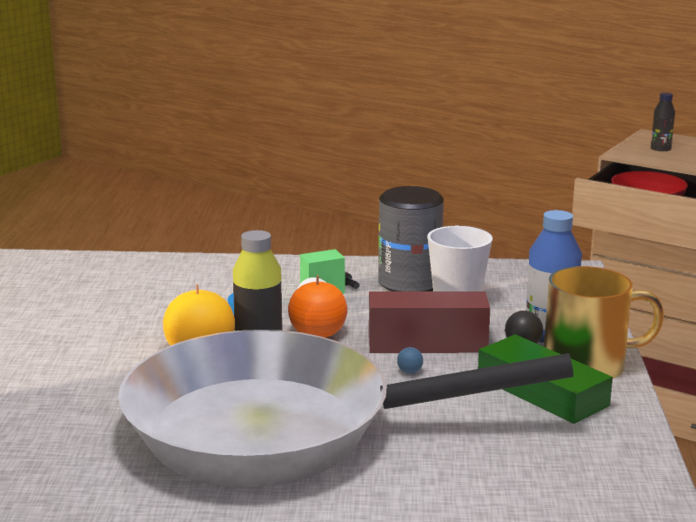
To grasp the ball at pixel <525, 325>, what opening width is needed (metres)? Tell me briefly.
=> The ball at pixel <525, 325>: about 0.04 metres.
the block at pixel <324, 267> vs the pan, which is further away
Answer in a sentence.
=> The block lies farther out.
